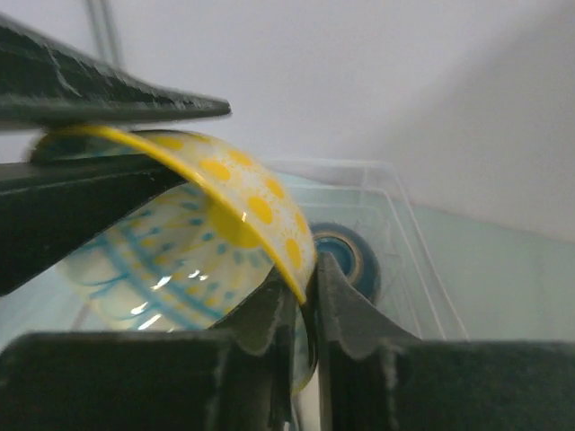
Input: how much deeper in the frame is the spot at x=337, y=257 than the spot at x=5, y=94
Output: 279mm
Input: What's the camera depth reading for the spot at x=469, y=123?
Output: 543mm
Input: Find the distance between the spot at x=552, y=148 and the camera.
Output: 513mm
